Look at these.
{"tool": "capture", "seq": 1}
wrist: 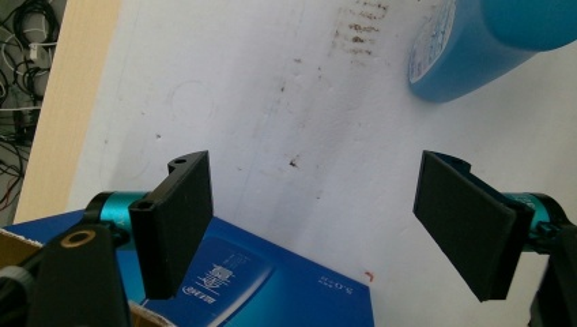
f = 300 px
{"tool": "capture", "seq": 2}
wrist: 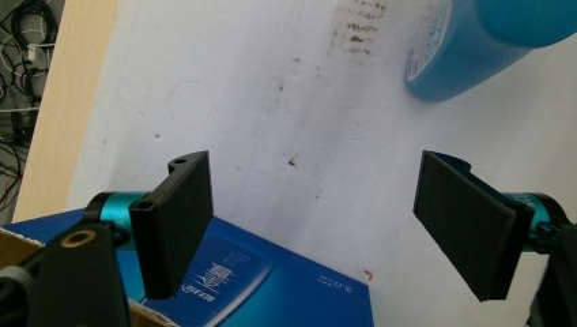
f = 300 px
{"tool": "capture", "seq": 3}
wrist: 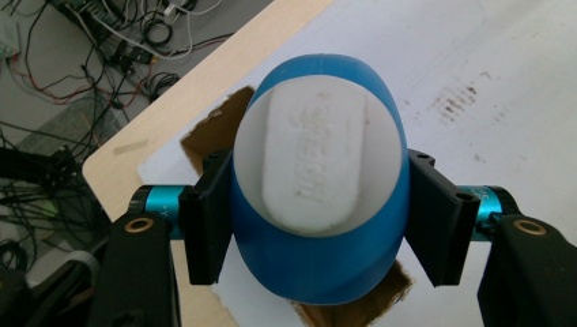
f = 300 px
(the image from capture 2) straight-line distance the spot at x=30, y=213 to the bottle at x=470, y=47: 0.511 m
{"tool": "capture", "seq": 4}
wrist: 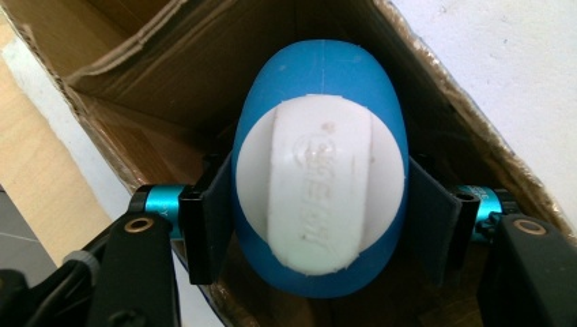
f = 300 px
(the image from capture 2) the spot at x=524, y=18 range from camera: 0.118 m
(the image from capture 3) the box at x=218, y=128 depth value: 0.334 m
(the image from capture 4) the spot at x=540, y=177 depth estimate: 0.236 m
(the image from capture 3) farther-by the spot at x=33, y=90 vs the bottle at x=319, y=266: 1.283 m
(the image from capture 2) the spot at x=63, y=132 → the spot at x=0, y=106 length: 1.158 m
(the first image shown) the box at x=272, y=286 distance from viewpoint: 0.229 m
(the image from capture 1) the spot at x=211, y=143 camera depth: 0.318 m
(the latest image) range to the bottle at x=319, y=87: 0.079 m
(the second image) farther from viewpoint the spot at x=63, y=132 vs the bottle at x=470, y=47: The spot at x=63, y=132
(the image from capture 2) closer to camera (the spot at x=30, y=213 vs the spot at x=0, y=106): The spot at x=30, y=213
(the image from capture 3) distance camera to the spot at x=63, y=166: 1.203 m
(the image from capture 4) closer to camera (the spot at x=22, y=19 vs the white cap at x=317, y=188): The white cap at x=317, y=188
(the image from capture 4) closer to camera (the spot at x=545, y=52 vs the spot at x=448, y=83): The spot at x=448, y=83
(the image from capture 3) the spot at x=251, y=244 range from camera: 0.091 m
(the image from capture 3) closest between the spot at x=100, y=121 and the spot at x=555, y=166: The spot at x=555, y=166
